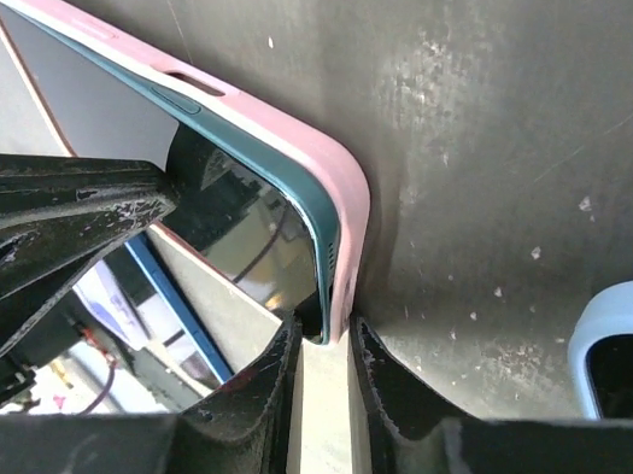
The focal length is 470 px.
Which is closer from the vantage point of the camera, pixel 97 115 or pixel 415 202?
pixel 415 202

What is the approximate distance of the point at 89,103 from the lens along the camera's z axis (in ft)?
0.53

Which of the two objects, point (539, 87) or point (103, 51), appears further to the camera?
point (103, 51)

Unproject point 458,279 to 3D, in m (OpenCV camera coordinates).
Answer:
(0.033, 0.010, 0.106)

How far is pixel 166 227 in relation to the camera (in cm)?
18.0

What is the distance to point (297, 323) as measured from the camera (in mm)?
130

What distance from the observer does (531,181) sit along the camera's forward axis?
81mm

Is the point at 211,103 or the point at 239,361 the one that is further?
the point at 239,361

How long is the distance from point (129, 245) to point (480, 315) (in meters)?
0.18

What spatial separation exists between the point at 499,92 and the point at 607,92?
0.053 ft

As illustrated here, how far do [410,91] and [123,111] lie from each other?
9.5cm

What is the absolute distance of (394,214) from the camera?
10.9 cm

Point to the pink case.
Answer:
[273, 126]

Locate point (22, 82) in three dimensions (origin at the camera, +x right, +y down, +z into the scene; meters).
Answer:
(-0.138, -0.072, 0.231)

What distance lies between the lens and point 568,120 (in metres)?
0.07

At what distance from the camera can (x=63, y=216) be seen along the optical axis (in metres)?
0.12

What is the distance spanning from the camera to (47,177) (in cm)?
12.4
